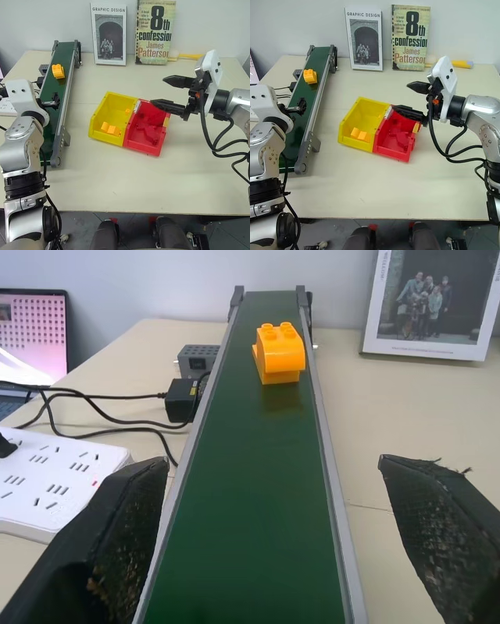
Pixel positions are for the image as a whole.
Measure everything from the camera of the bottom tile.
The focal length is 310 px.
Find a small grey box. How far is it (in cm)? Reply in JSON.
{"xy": [194, 355], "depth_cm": 43.0}
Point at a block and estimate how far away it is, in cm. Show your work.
Location: (279, 352)
Opposite edges: (276, 325), (281, 383)
Apparent span = √((281 - 276)² + (383 - 325)²) = 58 px
Actual span ≈ 5.3 cm
Distance = focal length × actual span / apparent span = 310 × 5.3 / 58 = 28.3 cm
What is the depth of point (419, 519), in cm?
7.9
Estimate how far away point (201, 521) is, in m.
0.17
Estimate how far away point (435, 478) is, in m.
0.07
